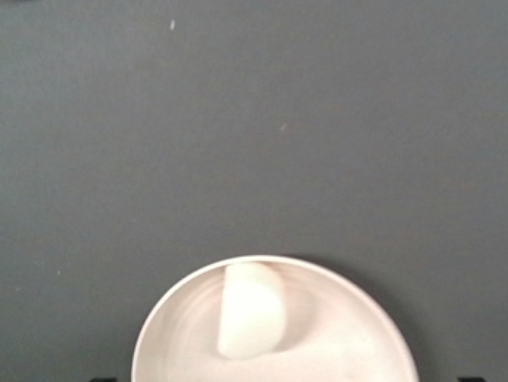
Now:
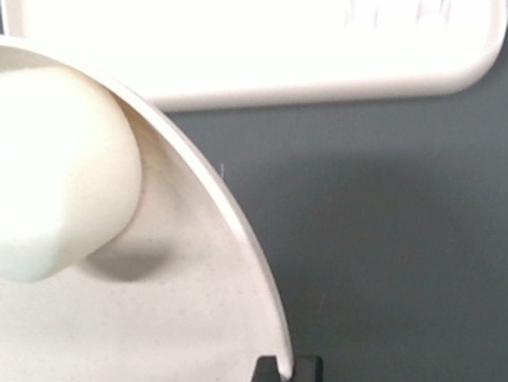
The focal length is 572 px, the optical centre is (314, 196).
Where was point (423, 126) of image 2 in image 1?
out of view
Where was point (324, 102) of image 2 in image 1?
out of view
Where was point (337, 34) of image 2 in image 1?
out of view
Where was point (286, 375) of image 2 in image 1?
on the gripper
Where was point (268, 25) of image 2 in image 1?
out of view
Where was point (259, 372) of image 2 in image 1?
on the gripper
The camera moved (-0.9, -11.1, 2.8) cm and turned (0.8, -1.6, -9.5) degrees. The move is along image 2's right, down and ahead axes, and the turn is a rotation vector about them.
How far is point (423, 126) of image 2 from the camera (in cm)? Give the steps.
Match in image 1: out of view, so can't triangulate
Depth by eye ~ 32.9 cm
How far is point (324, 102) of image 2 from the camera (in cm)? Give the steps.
Match in image 1: out of view, so can't triangulate
Depth by eye ~ 33.9 cm
